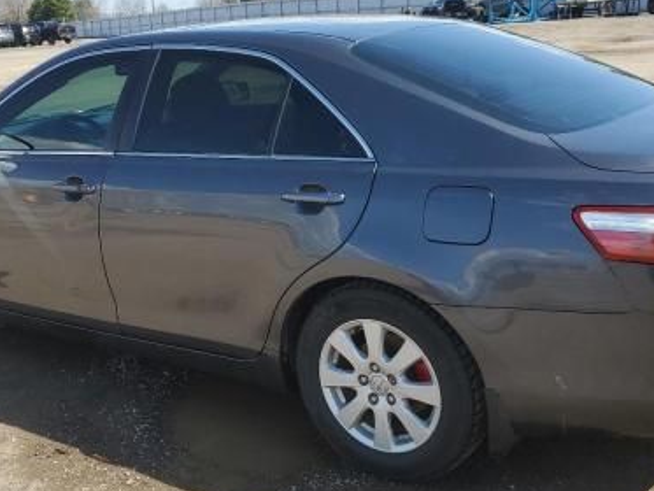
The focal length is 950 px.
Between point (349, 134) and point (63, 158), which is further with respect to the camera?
point (63, 158)

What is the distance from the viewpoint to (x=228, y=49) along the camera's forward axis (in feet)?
13.0

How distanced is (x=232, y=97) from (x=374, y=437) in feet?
4.86

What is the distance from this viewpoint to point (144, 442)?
4.04 m

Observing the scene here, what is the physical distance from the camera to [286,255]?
3.53 metres

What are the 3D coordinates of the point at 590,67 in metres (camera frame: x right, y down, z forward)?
(1.15, -0.78, 4.21)

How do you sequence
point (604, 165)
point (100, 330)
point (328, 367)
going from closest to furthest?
1. point (604, 165)
2. point (328, 367)
3. point (100, 330)

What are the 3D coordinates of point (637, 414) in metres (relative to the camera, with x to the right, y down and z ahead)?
(0.99, 0.54, 3.04)

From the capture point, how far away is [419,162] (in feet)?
10.7

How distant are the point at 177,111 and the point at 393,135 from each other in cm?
112

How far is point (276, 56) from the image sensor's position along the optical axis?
3767mm

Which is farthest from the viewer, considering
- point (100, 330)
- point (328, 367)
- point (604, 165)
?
point (100, 330)

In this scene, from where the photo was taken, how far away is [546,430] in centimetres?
320

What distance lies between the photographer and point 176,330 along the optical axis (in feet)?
13.1

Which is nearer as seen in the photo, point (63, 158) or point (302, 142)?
point (302, 142)

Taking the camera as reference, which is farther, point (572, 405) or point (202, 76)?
point (202, 76)

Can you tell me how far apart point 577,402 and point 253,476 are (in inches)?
52.5

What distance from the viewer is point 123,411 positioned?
435 centimetres

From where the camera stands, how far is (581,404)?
3.09m

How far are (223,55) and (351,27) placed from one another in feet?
1.81

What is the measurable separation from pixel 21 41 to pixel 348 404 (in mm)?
68792

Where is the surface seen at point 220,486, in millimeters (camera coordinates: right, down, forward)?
(-415, 935, 3667)

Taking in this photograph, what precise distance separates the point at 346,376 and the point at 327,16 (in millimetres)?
1808
